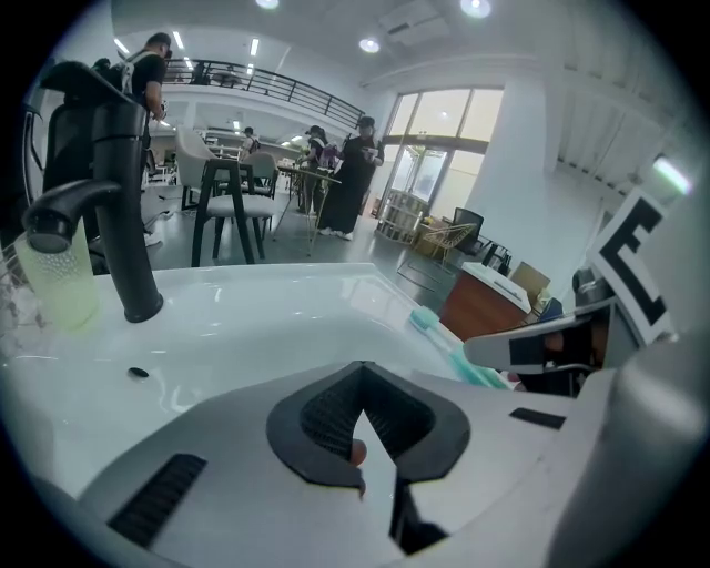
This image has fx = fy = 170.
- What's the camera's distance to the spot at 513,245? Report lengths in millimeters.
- 2241 mm
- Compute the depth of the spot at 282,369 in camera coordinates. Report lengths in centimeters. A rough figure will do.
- 13 cm
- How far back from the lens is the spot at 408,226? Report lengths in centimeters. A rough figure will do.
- 293 cm
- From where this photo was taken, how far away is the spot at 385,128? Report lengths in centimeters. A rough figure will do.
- 413 cm
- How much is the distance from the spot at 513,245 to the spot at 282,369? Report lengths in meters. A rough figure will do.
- 3.51 m
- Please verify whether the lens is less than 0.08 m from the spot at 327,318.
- No
